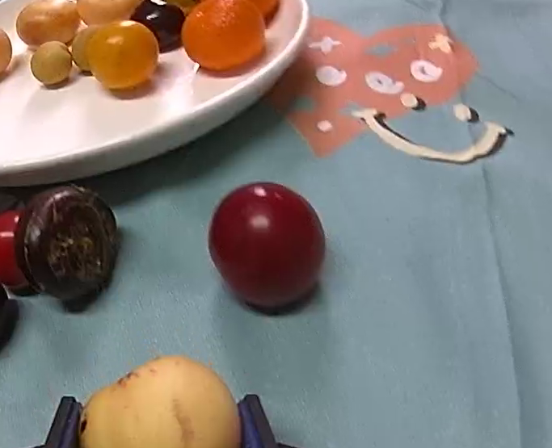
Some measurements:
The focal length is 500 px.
**Question:** How much extra depth does the spot at x=548, y=106 have over the pale yellow fruit at x=160, y=438?
**Answer:** approx. 151mm

**Question:** How far does the spot at x=260, y=171 lie from the point of view of this shot?
**Answer:** approx. 217mm

**Question:** Compare the depth of the spot at x=422, y=392 and the spot at x=97, y=80; which is closer to the camera?
**Answer:** the spot at x=422, y=392

**Question:** Let me know the depth of the spot at x=184, y=328.
**Answer:** approx. 165mm

**Question:** How far away from the viewer does the spot at x=404, y=375 sit?
**Answer:** approx. 151mm

**Question:** If I'm looking through this camera, how far away is the spot at x=425, y=140?
**Answer:** approx. 228mm

